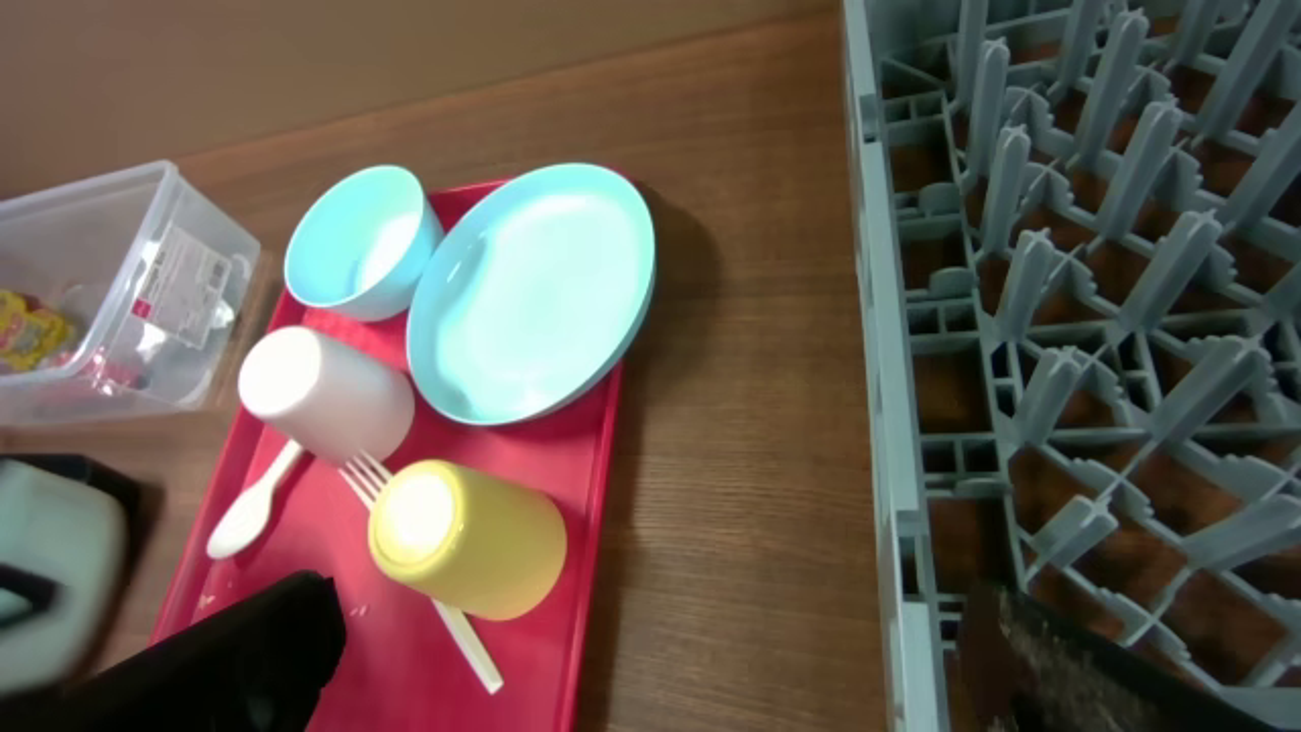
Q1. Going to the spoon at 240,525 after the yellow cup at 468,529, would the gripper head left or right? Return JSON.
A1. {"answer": "left"}

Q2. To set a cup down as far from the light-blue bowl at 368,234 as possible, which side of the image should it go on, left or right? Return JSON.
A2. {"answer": "right"}

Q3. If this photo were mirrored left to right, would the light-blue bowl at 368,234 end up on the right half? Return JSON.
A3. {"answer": "yes"}

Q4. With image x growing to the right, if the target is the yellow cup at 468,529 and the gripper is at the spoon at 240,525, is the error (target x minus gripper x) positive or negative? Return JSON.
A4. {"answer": "positive"}

